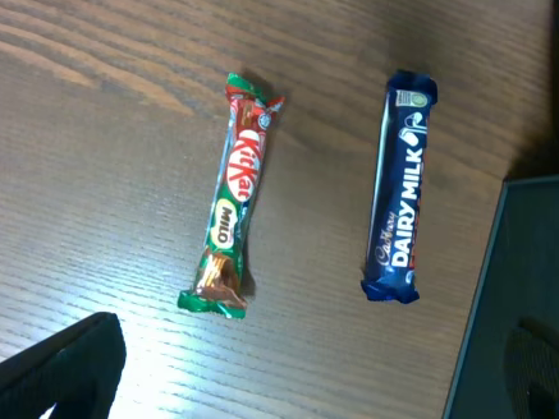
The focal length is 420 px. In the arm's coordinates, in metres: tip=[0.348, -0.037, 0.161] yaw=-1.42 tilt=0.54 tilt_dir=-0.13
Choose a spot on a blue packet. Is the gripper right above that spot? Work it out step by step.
Blue packet: at (388, 284)
Where the gripper would land: (264, 259)
Gap right in the picture ≈ 0.074 m
Gap up in the picture ≈ -0.014 m
Picture right, in the arm's axes = (cos(yaw), sin(yaw)) = (cos(-1.42), sin(-1.42)) = (0.150, -0.989)
Picture up, in the arm's axes = (-sin(yaw), cos(yaw)) = (0.989, 0.150)
Move = gap right × picture right + gap up × picture up = 0.074 × (0.150, -0.989) + (-0.014) × (0.989, 0.150) = (-0.003, -0.075) m
New position = tip + move = (0.348, -0.037) + (-0.003, -0.075) = (0.345, -0.112) m
Distance to move = √((-0.003)² + (-0.075)²) = 0.075 m
Lined up (within 0.02 m)? 0.075 ≥ 0.02, so no
